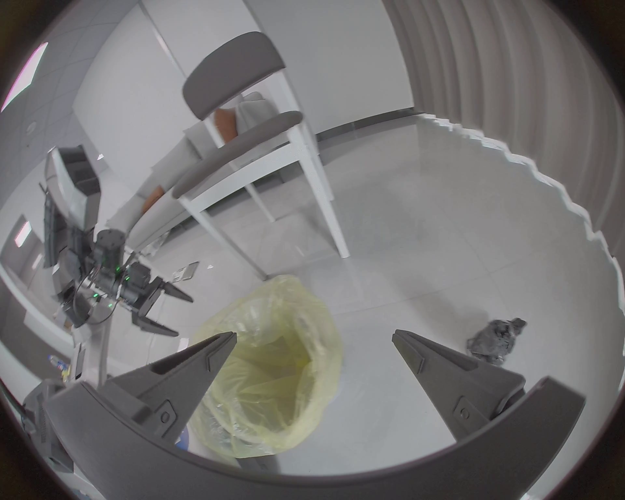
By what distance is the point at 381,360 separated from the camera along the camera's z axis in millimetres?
339

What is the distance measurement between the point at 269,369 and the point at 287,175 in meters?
1.343

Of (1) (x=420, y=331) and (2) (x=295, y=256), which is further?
(2) (x=295, y=256)

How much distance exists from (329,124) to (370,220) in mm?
1512

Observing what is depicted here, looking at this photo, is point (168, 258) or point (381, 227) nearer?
point (381, 227)

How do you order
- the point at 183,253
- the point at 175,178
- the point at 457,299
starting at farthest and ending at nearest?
the point at 175,178 > the point at 183,253 > the point at 457,299

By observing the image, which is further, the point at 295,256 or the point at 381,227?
the point at 295,256

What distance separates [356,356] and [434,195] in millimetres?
674

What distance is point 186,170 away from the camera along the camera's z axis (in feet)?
4.829

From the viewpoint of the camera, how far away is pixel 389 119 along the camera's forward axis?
1444mm

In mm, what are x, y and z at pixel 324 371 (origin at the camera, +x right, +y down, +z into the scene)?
(14, 138, 168)

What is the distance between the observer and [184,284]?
0.911 meters

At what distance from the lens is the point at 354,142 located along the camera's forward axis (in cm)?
131.1

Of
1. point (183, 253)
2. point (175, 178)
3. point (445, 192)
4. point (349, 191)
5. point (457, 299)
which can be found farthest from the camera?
point (175, 178)

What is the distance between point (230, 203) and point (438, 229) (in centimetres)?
158.5

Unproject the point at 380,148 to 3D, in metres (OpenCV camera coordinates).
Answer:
(0.487, -0.721, 1.045)

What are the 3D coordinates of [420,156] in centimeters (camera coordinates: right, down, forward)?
(64.1, -55.1, 81.3)

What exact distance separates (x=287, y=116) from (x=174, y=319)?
1.056 m

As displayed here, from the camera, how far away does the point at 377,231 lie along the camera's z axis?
59.4 cm

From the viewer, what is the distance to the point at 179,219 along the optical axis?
142.2cm

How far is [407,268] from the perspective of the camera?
1.516ft

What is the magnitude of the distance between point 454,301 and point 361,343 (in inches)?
10.52

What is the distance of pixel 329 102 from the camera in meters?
1.367
